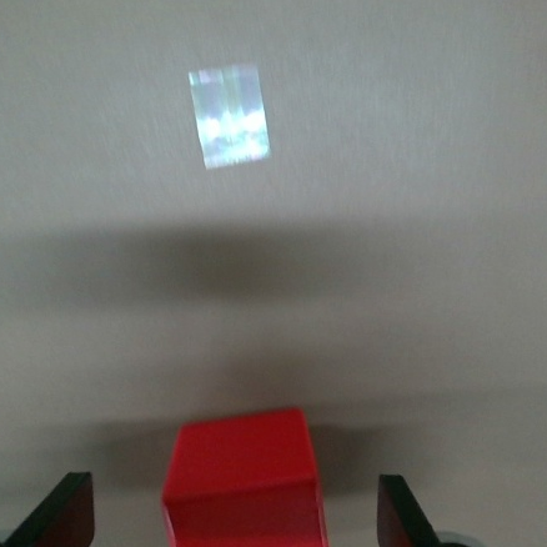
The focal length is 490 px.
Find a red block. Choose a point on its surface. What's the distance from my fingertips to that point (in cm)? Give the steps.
Where the fingertips would meet: at (237, 485), depth ≈ 16.4 cm
Red block: at (242, 493), depth ≈ 14.8 cm
Forward = object depth - fingertip depth = 14.8 - 16.4 = -1.6 cm
Right of the fingertips ≈ 0.3 cm
Down from the fingertips ≈ -0.4 cm
Distance = √(forward² + right² + down²) = √((-1.6)² + 0.3² + (-0.4)²) = 1.7 cm
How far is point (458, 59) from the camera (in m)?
0.17
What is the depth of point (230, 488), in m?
0.15
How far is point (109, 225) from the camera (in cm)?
17.4
